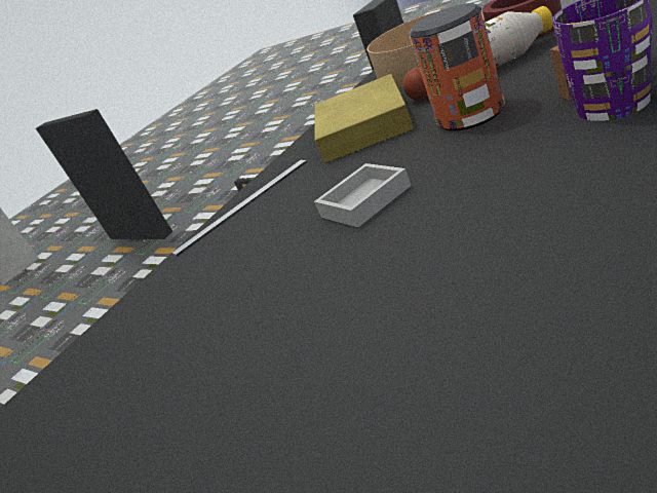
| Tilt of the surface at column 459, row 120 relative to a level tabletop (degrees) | 90 degrees |
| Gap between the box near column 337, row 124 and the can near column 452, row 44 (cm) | 3 centimeters |
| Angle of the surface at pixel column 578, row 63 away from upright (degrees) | 3 degrees |
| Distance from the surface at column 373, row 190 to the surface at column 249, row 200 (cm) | 19 centimeters |
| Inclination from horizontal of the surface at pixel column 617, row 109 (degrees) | 83 degrees |
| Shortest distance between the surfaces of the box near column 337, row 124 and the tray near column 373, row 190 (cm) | 9 centimeters |
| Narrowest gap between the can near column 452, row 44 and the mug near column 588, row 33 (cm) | 7 centimeters |
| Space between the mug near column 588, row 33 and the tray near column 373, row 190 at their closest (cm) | 16 centimeters |
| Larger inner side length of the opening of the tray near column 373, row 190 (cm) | 6 centimeters |
